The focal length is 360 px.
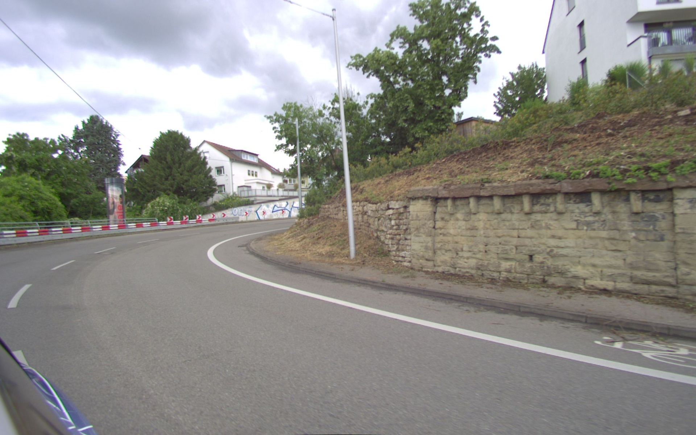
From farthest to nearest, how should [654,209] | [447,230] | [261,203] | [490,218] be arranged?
[261,203] > [447,230] > [490,218] > [654,209]

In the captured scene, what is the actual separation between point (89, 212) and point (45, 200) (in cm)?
2572

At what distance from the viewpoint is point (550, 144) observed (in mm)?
9773

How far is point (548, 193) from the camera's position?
769 cm

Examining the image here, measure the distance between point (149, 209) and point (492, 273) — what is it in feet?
141

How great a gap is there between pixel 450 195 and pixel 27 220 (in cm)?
3030

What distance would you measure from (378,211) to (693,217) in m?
7.85

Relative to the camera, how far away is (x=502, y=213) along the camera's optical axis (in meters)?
8.35

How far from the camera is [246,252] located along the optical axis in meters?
18.2

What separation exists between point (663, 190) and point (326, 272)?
7.73 metres

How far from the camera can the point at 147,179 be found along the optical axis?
4640 cm

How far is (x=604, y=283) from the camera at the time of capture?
6853 millimetres

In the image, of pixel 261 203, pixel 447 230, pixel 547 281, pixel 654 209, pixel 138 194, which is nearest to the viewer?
pixel 654 209

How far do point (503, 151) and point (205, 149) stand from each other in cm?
5287

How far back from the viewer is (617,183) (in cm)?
667

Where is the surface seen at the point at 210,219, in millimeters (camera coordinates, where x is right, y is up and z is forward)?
(-15530, -344, 42653)

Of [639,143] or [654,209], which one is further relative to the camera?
[639,143]

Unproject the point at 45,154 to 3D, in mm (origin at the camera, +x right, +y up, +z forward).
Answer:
(-39532, 7967, 48086)

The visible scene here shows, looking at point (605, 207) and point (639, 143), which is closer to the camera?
point (605, 207)

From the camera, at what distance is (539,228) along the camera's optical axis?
7782mm

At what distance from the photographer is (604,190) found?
22.6 ft

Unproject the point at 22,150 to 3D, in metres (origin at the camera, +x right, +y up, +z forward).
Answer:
(-40.74, 8.08, 46.07)

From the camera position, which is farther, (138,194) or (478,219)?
(138,194)
